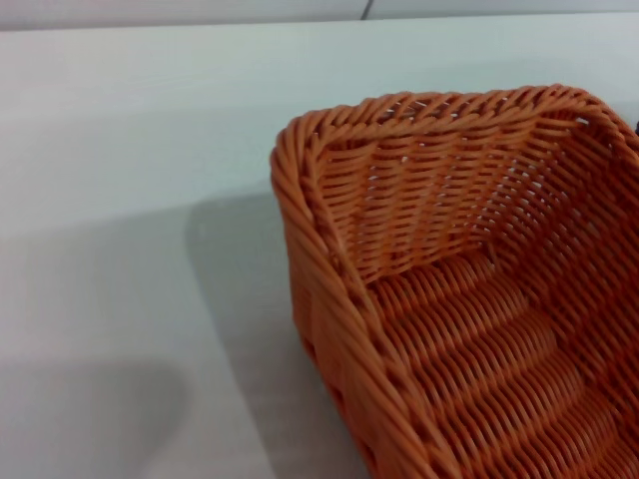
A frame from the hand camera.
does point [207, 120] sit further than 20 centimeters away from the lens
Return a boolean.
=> true
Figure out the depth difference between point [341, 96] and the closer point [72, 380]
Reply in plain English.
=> Point [341, 96] sits 19 centimeters further back.
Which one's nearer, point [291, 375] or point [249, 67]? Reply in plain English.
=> Point [291, 375] is nearer the lens.
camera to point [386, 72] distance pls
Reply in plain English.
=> Approximately 55 centimeters.
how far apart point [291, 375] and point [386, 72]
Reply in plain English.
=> 31 centimeters
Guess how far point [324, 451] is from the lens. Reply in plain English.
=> The depth is 33 centimeters.
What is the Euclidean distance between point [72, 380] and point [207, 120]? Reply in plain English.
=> Just about 21 centimeters.
